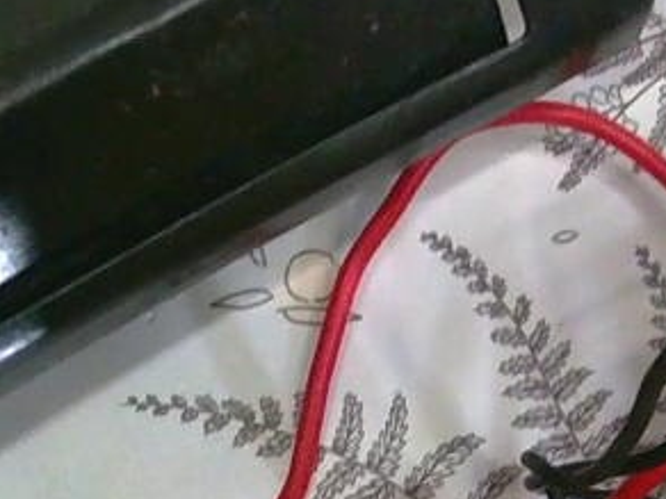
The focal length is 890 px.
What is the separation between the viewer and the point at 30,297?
3.37 inches

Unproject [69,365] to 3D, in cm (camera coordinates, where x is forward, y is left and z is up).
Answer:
(11.9, 3.3, -1.5)

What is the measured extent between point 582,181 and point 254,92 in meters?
0.055

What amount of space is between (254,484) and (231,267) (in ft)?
0.091

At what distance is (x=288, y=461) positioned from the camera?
11.4 centimetres

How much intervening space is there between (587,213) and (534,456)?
0.033 m

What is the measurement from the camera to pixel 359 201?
0.390ft

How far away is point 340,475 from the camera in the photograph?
113 millimetres

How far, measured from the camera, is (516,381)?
112mm

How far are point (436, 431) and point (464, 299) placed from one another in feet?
0.057

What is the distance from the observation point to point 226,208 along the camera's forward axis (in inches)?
3.38

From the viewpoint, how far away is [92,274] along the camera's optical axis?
0.086 metres

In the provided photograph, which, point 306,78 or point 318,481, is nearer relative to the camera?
point 306,78

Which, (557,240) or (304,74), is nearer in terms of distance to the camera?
(304,74)

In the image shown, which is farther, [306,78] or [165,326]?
[165,326]

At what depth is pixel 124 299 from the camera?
89mm

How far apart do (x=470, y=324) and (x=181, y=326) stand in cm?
3.7

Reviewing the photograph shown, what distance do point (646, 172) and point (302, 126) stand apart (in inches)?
2.19

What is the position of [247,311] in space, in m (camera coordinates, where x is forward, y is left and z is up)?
(0.118, 0.011, -0.008)

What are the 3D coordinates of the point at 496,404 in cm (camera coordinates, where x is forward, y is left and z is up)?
(11.2, -2.1, -2.0)

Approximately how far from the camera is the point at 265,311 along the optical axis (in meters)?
0.118
